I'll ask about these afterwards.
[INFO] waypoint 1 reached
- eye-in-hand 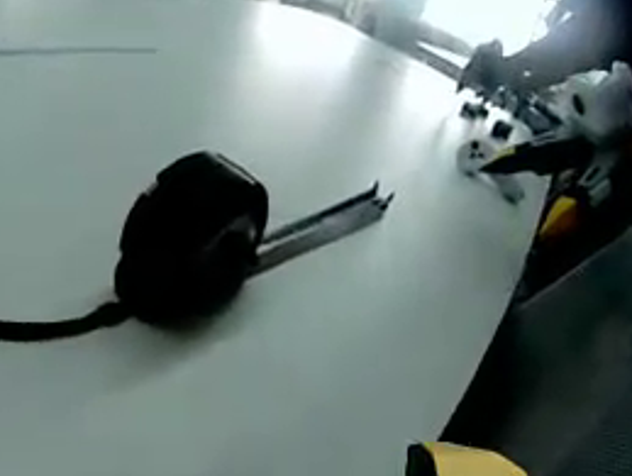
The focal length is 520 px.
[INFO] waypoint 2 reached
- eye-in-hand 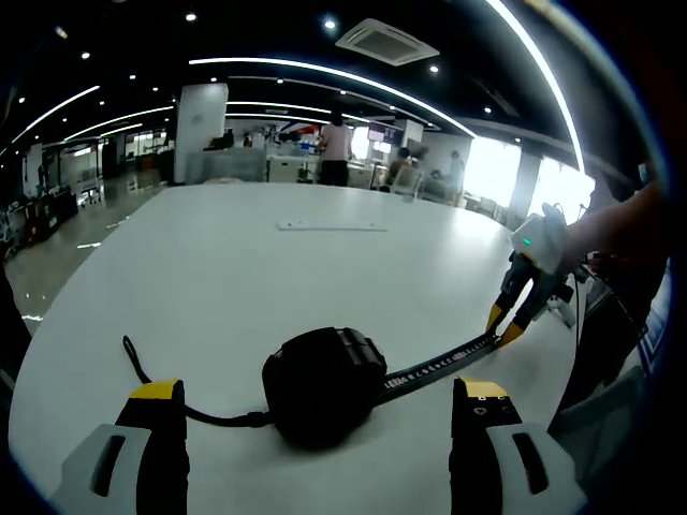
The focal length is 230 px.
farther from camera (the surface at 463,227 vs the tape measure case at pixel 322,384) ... surface at 463,227
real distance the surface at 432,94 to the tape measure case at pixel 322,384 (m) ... 5.77
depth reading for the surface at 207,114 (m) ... 3.76
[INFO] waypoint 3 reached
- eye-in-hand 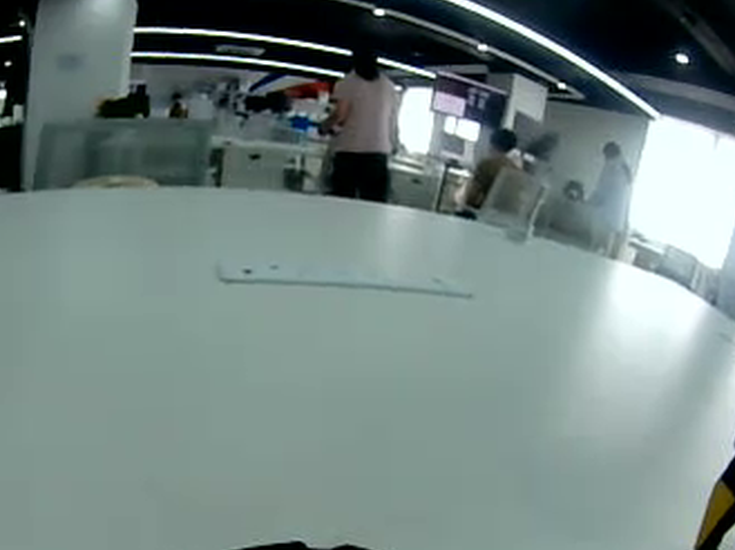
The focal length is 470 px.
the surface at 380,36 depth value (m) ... 5.97
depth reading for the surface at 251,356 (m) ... 0.32
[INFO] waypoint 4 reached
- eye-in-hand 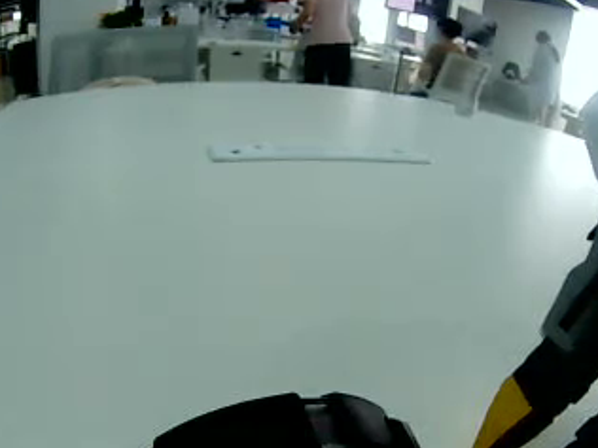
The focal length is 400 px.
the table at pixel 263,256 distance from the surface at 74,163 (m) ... 0.29
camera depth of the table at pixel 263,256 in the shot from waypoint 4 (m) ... 0.29
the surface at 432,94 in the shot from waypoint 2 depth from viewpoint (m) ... 3.60
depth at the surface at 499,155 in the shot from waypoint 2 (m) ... 3.81
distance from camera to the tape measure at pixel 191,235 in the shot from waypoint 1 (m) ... 0.25
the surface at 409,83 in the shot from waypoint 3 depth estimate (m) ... 5.96
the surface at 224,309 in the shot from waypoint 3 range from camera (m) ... 0.38
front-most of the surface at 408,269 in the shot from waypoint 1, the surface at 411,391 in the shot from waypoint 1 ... surface at 411,391 in the shot from waypoint 1
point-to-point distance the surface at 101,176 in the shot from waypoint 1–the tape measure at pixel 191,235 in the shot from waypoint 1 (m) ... 0.16
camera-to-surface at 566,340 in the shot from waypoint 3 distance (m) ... 0.51
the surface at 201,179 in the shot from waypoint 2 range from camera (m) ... 1.00
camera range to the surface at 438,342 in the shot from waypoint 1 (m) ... 0.38
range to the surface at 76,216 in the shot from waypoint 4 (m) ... 0.31
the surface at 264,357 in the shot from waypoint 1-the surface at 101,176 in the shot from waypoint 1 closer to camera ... surface at 264,357 in the shot from waypoint 1
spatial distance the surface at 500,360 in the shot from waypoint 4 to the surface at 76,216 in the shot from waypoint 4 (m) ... 0.34
